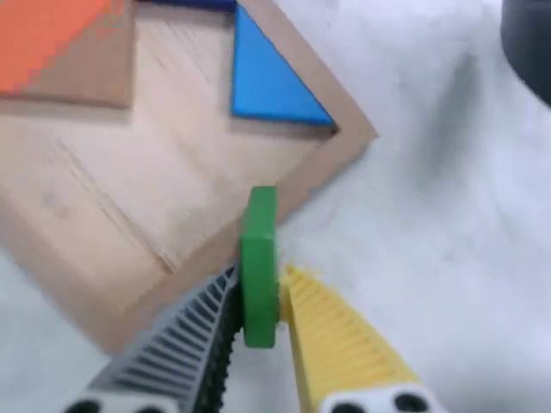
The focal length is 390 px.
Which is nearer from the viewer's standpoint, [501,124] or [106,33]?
[106,33]

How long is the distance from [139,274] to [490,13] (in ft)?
0.534

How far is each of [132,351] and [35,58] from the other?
9.7 cm

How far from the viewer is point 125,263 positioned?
0.459 feet

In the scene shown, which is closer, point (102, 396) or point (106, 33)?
point (102, 396)

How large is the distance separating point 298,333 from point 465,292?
8.9 cm

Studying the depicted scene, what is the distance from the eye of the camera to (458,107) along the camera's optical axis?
0.148 metres

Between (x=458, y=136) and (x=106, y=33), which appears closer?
(x=106, y=33)

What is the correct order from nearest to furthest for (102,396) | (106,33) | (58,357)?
1. (102,396)
2. (106,33)
3. (58,357)

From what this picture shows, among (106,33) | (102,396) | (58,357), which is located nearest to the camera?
(102,396)

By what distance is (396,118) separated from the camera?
0.479ft

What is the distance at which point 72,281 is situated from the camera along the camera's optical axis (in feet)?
0.447

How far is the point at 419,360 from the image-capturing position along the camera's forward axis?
0.152 meters

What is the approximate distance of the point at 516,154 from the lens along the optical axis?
6.00 inches

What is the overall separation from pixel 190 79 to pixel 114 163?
0.040 metres

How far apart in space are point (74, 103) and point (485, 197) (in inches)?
6.01

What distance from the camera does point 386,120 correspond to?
14.6 cm

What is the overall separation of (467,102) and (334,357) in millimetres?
112

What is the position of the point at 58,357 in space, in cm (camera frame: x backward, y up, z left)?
(-14.4, -5.6, 8.0)

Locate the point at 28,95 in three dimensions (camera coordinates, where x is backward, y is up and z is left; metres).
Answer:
(-0.125, 0.036, 0.079)

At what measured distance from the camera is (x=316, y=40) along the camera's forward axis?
0.467 feet

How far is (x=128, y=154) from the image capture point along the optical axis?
0.452ft

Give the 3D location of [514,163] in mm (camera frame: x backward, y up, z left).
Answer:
(-152, 16, -93)
